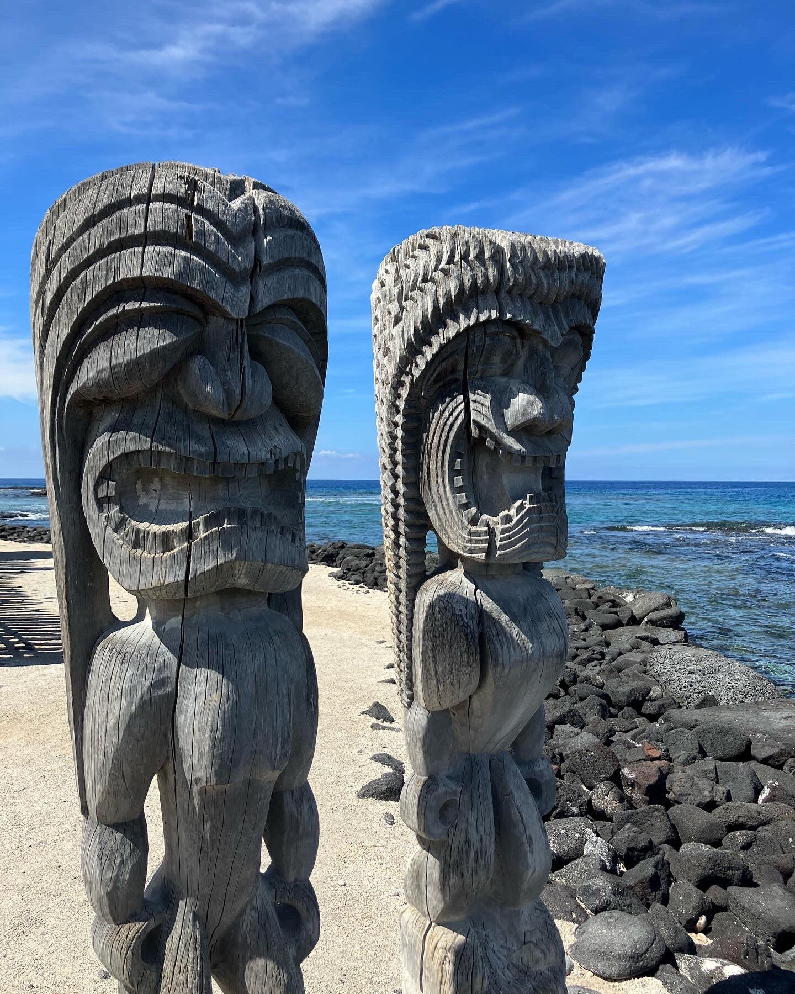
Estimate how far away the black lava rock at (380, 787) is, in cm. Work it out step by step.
Edges: (357, 792), (400, 794)
Actual span ≈ 31.8 cm
Apparent span = √((400 − 357)² + (794 − 792)²) = 43 px
Focal length ≈ 760 px
Depth = focal length × actual span ÷ apparent span = 760 × 31.8 ÷ 43 = 562.0 cm
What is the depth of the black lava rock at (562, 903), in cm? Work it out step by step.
Edges: (550, 882), (578, 925)
Actual span ≈ 28.8 cm
Apparent span = √((578 − 550)² + (925 − 882)²) = 51 px
Depth = focal length × actual span ÷ apparent span = 760 × 28.8 ÷ 51 = 429.2 cm
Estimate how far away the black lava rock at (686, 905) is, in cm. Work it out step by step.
Edges: (677, 881), (706, 916)
Actual span ≈ 25.9 cm
Apparent span = √((706 − 677)² + (916 − 881)²) = 45 px
Depth = focal length × actual span ÷ apparent span = 760 × 25.9 ÷ 45 = 437.4 cm
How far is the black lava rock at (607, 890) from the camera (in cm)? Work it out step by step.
Edges: (576, 896), (638, 897)
Actual span ≈ 35.1 cm
Apparent span = √((638 − 576)² + (897 − 896)²) = 62 px
Depth = focal length × actual span ÷ apparent span = 760 × 35.1 ÷ 62 = 430.3 cm
